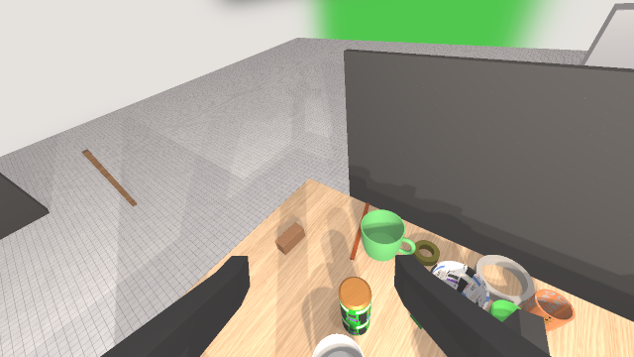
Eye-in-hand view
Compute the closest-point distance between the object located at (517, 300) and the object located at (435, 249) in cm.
6.8 cm
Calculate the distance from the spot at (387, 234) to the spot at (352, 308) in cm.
27.3 cm
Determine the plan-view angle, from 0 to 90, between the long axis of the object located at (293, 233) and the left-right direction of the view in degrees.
48 deg
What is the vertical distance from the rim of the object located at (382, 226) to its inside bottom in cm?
7.7 cm
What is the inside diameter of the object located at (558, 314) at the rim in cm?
4.6 cm
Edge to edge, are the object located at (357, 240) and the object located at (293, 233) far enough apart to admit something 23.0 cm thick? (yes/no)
No
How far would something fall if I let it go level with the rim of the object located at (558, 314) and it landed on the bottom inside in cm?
6.0 cm
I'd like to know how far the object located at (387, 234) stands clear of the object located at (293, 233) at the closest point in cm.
14.5 cm
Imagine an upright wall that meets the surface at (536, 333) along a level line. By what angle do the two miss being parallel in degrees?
90 deg
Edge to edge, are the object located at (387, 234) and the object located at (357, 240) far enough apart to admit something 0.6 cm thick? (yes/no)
Yes
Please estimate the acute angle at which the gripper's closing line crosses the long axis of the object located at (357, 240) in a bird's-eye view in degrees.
70 deg
